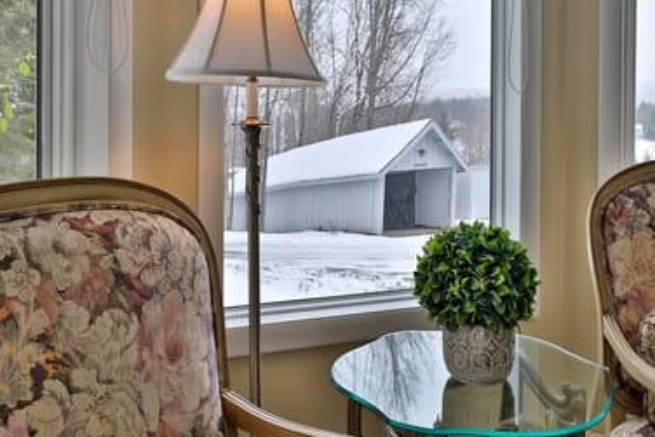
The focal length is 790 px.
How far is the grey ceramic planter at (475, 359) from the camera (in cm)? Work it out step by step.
Edge pixels: (442, 353), (515, 353)
Actual size ≈ 15.8 cm
Apparent size = 515 − 442 = 73 px
Distance from the camera = focal length × actual size / apparent size = 790 × 15.8 / 73 = 171.0 cm
